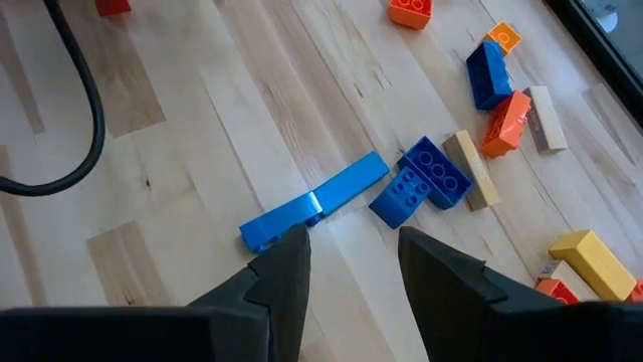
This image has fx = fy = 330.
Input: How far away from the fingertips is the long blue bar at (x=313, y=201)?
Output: Roughly 168 mm.
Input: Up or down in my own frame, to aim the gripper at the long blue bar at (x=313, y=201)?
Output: Down.
